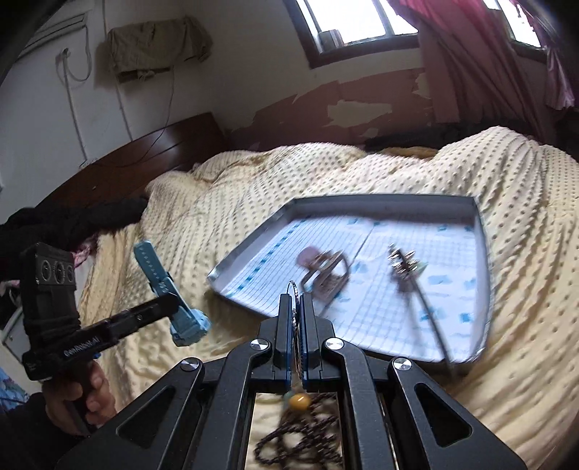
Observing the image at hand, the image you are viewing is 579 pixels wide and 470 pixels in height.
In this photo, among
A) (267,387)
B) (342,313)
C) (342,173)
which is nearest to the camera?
(267,387)

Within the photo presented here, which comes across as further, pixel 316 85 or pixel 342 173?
pixel 316 85

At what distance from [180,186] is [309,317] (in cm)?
90.3

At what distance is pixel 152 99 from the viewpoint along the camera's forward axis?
104.3cm

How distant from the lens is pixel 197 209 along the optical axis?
57.9 centimetres

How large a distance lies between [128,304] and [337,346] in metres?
0.42

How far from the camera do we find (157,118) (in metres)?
1.11

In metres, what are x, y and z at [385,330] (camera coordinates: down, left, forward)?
(0.081, -0.088, 0.183)

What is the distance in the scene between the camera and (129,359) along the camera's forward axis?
8.54 inches

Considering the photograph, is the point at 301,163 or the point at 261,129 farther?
the point at 261,129

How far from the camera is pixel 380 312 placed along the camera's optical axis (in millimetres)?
202

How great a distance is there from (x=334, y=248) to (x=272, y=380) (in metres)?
0.26

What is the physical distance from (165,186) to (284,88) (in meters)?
0.92

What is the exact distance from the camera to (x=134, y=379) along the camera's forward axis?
0.19 meters

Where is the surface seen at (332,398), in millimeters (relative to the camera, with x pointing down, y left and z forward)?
(123, -33, 143)

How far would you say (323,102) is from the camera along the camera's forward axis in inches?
42.80

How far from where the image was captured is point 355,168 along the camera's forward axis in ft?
1.82

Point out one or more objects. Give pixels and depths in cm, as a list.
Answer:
- wooden headboard (144, 145): 106.6 cm
- amber bead (300, 401): 14.1 cm
- charm (405, 268): 21.6 cm
- tray (380, 199): 33.1 cm
- yellow dotted bedspread (362, 170): 51.7 cm
- watch (190, 325): 15.4 cm
